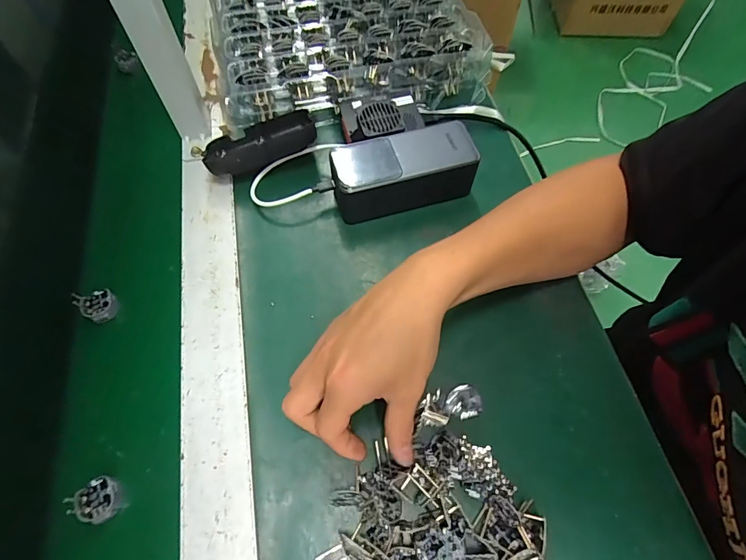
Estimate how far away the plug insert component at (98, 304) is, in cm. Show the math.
Edge pixels: (72, 303), (119, 303)
True span ≈ 4.1 cm
Apparent span = 119 − 72 = 47 px
Focal length ≈ 410 px
Distance = focal length × true span / apparent span = 410 × 4.1 / 47 = 35.8 cm
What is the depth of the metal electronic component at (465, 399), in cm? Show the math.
Edge pixels: (443, 402), (482, 402)
True span ≈ 3.0 cm
Apparent span = 482 − 443 = 39 px
Distance = focal length × true span / apparent span = 410 × 3.0 / 39 = 31.5 cm
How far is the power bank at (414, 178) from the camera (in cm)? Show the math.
Edge pixels: (333, 191), (480, 156)
True span ≈ 14.1 cm
Apparent span = √((480 − 333)² + (191 − 156)²) = 151 px
Distance = focal length × true span / apparent span = 410 × 14.1 / 151 = 38.3 cm
